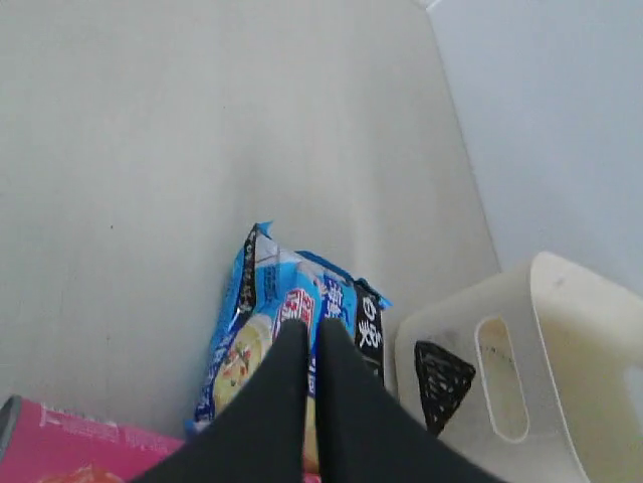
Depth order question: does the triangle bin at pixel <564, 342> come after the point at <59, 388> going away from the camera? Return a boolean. True
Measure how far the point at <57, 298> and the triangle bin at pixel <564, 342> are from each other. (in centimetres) About 47.1 centimetres, straight-line.
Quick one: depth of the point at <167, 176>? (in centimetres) Around 35.9 centimetres.
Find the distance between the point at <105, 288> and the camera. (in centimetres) The point at <105, 288> sits about 29.6 centimetres away.
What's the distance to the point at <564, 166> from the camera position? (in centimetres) Maybe 60.8 centimetres.
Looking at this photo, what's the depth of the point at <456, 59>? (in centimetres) Around 77.6 centimetres.
